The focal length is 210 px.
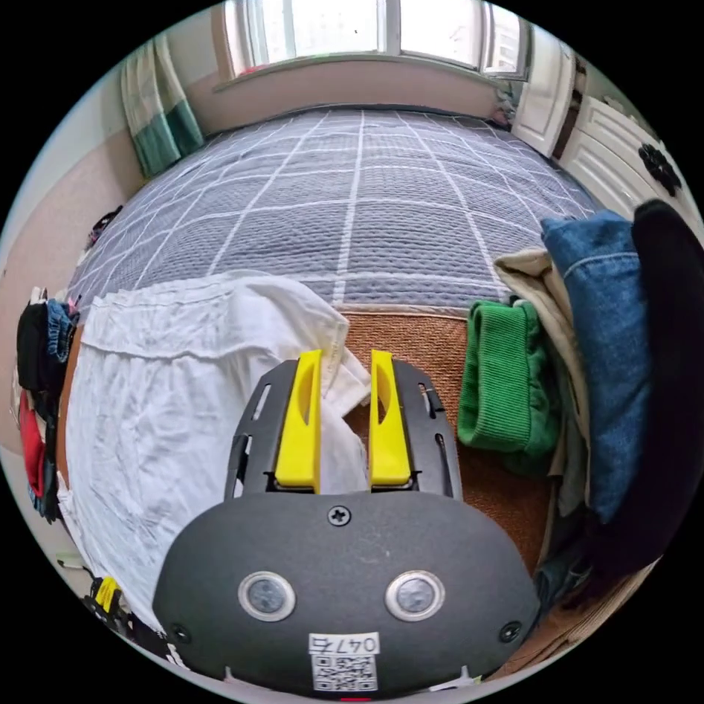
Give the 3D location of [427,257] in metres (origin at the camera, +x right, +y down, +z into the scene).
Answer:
(0.116, -0.146, 0.292)

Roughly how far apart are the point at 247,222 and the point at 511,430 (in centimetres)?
54.1

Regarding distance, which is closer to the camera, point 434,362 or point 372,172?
point 434,362

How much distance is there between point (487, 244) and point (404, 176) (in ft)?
0.943

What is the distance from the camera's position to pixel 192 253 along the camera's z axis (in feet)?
1.103

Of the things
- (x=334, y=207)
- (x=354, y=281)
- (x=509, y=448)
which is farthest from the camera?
(x=334, y=207)

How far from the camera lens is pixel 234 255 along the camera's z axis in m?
0.325

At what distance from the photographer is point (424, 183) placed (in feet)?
1.264

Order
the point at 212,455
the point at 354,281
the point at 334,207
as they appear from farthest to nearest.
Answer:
1. the point at 334,207
2. the point at 354,281
3. the point at 212,455

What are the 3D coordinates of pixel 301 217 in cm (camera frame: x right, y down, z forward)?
(-9.9, -26.1, 35.4)

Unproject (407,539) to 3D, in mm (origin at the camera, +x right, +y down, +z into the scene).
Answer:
(14, 47, 39)

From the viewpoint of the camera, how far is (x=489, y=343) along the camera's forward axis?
17.3 cm

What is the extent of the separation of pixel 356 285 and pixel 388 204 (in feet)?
0.727

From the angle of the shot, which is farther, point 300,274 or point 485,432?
point 300,274

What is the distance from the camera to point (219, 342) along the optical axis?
257 millimetres

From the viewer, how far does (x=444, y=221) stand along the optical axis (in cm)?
32.7

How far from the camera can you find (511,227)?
1.049 feet

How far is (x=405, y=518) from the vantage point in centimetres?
4.4

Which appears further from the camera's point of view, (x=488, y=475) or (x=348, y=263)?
(x=348, y=263)

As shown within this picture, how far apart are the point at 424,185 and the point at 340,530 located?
57.8cm

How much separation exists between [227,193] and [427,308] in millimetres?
618

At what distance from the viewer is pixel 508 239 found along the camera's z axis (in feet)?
0.995

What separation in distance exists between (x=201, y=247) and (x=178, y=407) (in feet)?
1.063
